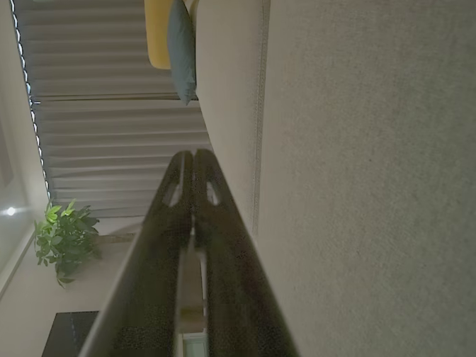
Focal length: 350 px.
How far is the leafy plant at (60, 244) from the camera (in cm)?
348.9
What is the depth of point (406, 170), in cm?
16.6
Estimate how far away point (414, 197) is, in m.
0.16
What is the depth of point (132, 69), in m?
3.88
